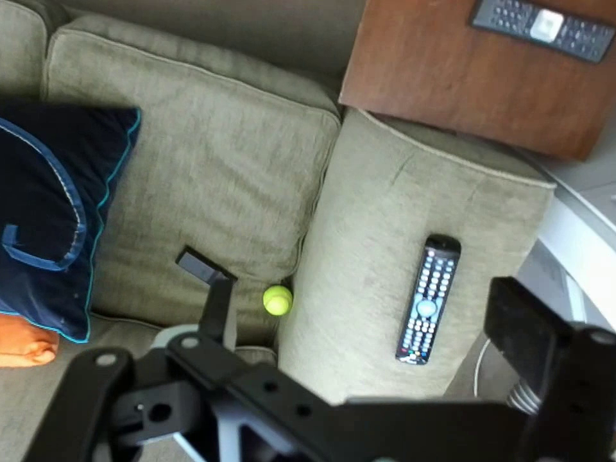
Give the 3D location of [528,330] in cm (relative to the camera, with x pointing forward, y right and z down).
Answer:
(14.0, 6.3, 2.8)

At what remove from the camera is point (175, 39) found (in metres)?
0.963

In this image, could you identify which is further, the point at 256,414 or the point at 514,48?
the point at 514,48

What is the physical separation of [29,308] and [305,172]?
21.80 inches

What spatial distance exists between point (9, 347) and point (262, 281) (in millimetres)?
500

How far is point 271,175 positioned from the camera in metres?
0.925

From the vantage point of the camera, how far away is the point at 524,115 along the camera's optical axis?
727 mm

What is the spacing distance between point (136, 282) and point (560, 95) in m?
0.846

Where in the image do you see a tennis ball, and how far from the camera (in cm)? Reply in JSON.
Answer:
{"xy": [278, 301], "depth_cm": 100.3}

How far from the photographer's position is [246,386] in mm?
91

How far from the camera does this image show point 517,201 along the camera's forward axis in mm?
656

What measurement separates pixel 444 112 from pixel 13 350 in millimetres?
864

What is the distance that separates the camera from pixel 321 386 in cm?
84.5

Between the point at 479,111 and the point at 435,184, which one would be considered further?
the point at 479,111

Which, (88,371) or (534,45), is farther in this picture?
(534,45)

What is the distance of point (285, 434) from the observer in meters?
0.079

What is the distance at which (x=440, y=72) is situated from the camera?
713 millimetres

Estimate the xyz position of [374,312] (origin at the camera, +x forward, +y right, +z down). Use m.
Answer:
(0.741, 0.102, 0.128)
